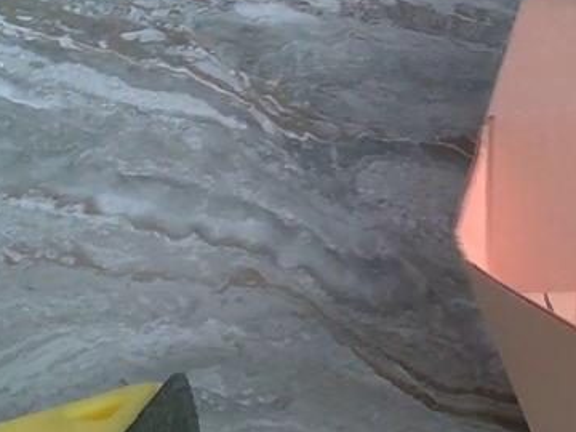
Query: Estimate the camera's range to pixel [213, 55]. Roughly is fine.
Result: ~26 cm
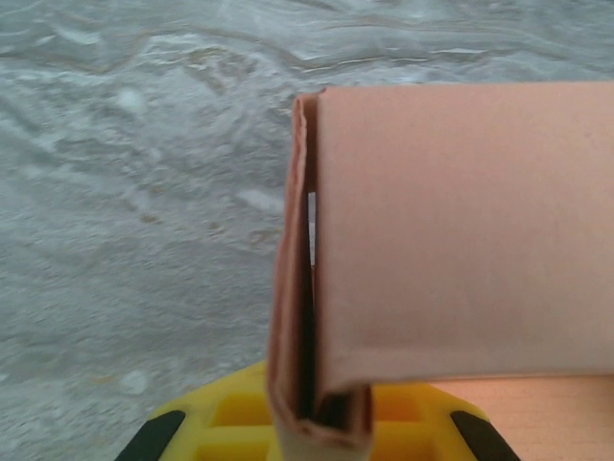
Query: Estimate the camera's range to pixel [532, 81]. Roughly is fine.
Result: ~36 cm
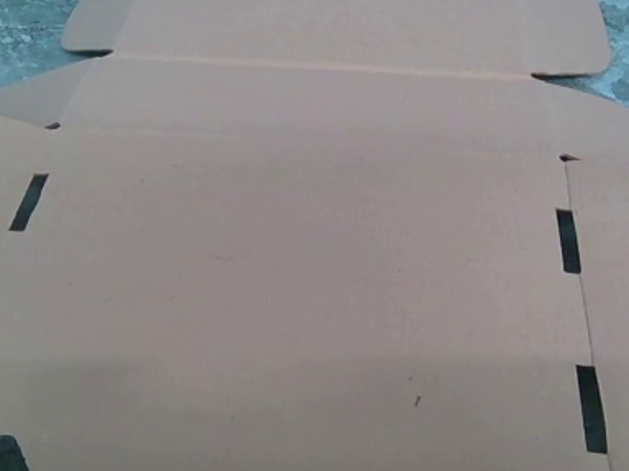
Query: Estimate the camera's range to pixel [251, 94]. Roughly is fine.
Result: ~23 cm
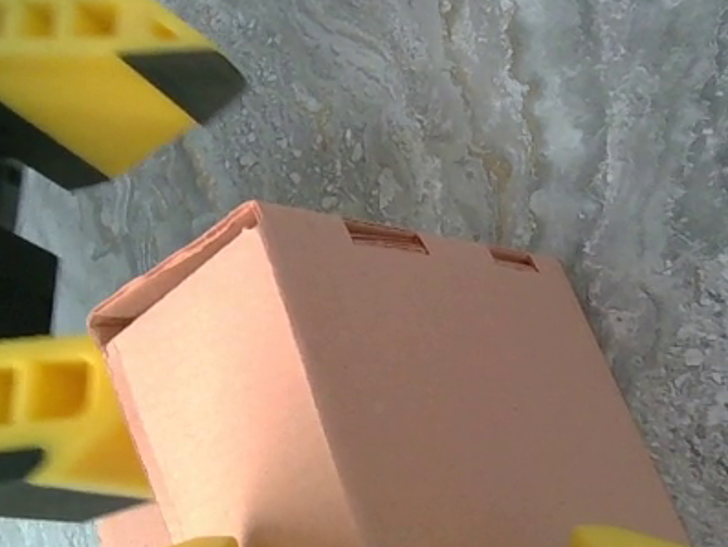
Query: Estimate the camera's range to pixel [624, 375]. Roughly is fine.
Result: ~16 cm
